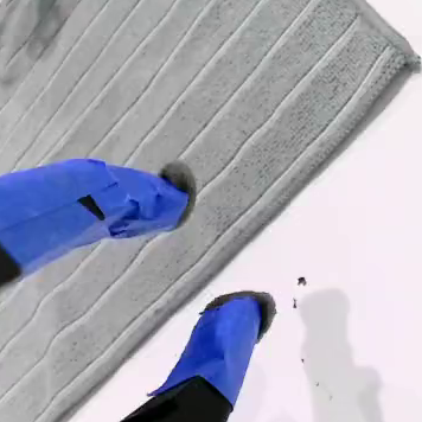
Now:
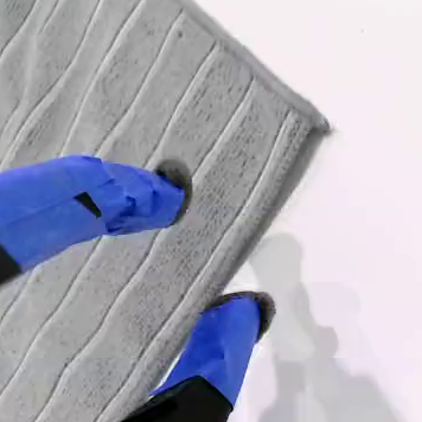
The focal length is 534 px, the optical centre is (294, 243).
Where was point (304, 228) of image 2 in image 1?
[397, 131]
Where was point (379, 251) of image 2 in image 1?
out of view
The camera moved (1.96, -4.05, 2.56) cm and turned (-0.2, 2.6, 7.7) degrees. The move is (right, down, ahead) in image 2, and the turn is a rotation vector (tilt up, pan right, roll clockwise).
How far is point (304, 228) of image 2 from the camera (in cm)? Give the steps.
Same point in image 1: (397, 131)
Lens distortion: small
With the camera's turn undone = (397, 131) rotated by (0.2, -2.6, -7.7) degrees = (356, 119)
Disparity in y = 119 - 228 = -109 px
Pixels from centre = 119 - 243 = -124 px
Depth = (focal length · move down - pixels from centre · move ahead) / disparity = (534 · (-4.05) - (-124) · 2.56) / (-109) = (-2162.7 - (-317.44)) / (-109) = -1845.26 / (-109) = 16.9 cm
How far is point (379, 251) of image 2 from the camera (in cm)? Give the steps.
Same point in image 1: out of view, so can't triangulate
Depth ≈ 15.7 cm
